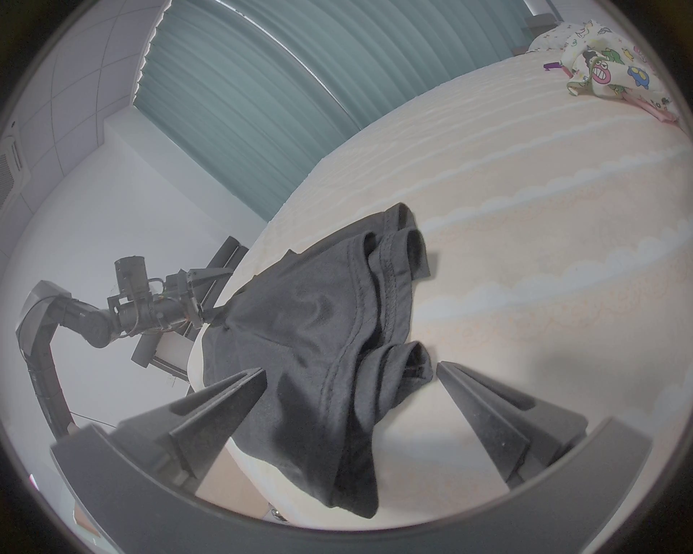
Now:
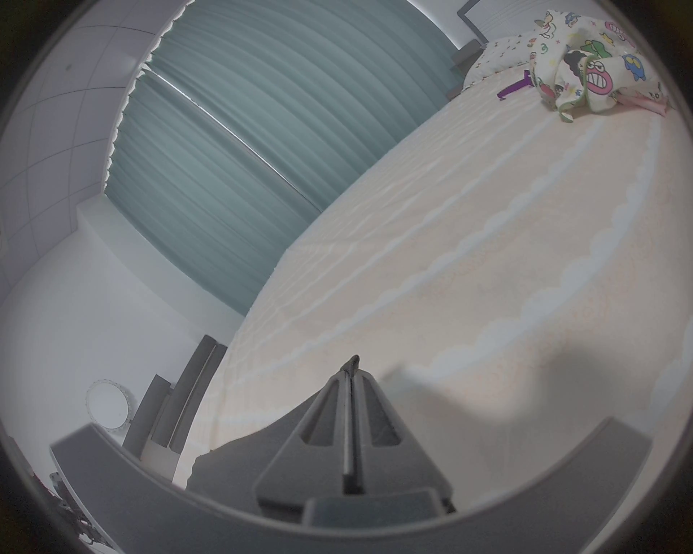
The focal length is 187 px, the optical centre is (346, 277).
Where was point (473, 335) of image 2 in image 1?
[456, 163]
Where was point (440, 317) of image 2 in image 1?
[442, 161]
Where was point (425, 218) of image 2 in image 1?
[450, 126]
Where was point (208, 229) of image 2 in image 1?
[244, 135]
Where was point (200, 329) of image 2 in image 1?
[225, 230]
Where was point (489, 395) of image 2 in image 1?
[458, 177]
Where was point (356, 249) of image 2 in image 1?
[397, 144]
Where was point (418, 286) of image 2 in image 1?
[434, 153]
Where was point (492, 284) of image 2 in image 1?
[472, 148]
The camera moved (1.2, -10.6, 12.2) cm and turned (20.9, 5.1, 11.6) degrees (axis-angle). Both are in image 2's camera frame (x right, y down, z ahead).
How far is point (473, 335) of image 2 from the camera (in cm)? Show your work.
Match in image 1: (456, 163)
Lens distortion: too large to triangulate
Estimated depth ~ 9.0 cm
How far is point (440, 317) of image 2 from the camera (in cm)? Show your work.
Match in image 1: (442, 161)
Lens distortion: too large to triangulate
Estimated depth ~ 11.4 cm
